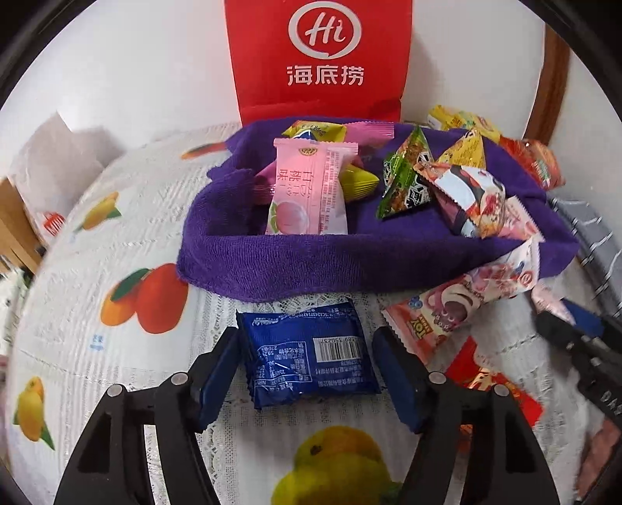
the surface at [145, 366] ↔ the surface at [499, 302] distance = 9.1 inches.
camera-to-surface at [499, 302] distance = 5.0 inches.
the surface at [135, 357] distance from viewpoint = 4.3 inches.
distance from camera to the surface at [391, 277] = 4.8 inches.
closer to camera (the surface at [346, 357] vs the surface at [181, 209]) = The surface at [346, 357].
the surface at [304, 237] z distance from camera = 4.4 inches.
